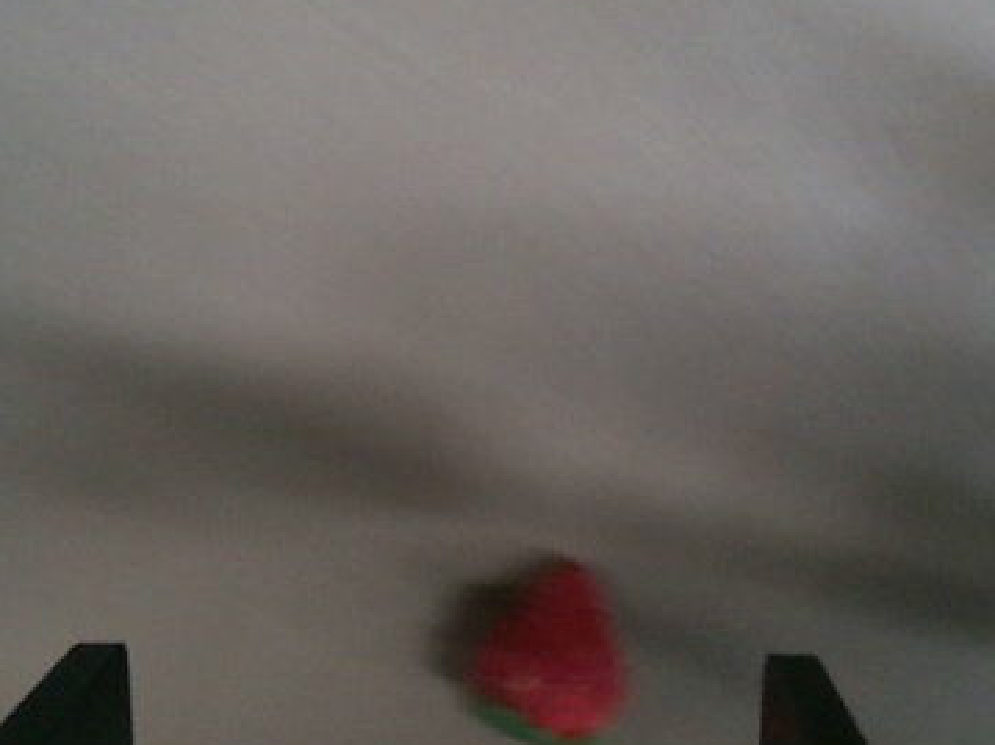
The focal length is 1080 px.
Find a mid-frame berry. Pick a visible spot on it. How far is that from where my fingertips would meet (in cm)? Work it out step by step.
Where the fingertips would meet: at (448, 714), depth: about 16.4 cm
Mid-frame berry: at (547, 652), depth: about 20.4 cm
Ahead = object depth - fingertip depth = 20.4 - 16.4 = 4.0 cm
Right of the fingertips: about 1.6 cm
Down from the fingertips: about 0.3 cm
Distance = sqrt(ahead^2 + right^2 + down^2) = sqrt(4.0^2 + 1.6^2 + 0.3^2) = 4.3 cm
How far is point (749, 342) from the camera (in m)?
0.222
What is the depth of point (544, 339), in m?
0.217
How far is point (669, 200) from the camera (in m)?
0.213
